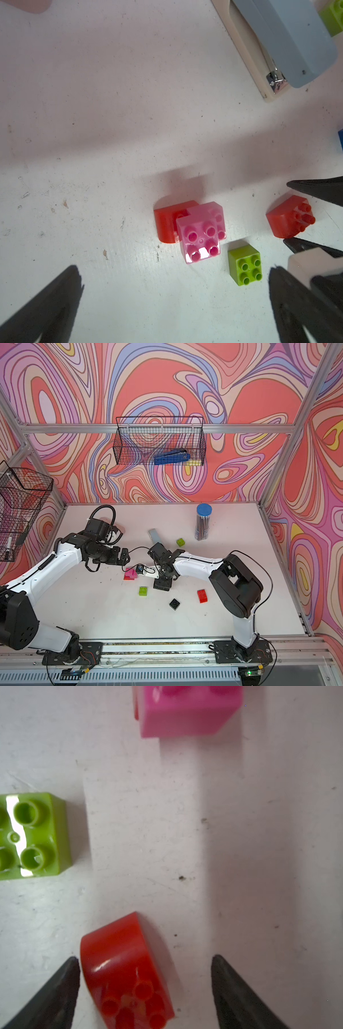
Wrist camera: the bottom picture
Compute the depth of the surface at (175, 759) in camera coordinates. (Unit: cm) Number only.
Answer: 9.9
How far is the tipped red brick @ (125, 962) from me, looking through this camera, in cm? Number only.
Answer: 8.4
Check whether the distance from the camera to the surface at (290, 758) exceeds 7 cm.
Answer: yes
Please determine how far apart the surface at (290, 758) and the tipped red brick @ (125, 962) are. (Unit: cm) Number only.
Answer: 13.0
